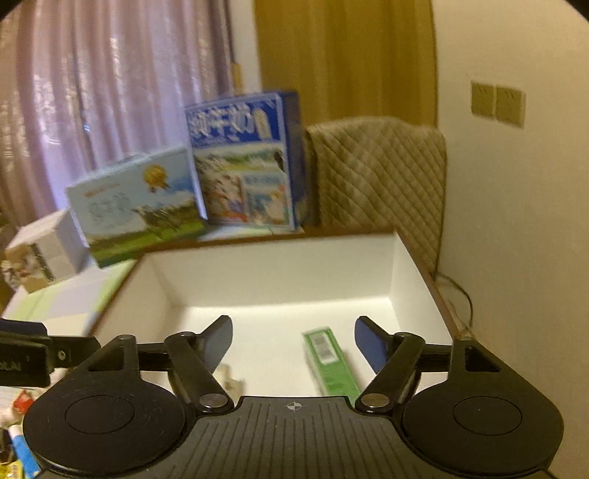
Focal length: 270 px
Prompt: Looking at this photo, what's the depth of the point at (216, 150)? (in millimeters) Digits only.
Response: 524

Prompt: Looking at this photo, what's the depth of the point at (358, 109)? (in millimeters) Digits only.
Response: 620

Prompt: Looking at this photo, what's the depth of the point at (376, 232)? (in millimeters) Digits only.
Response: 332

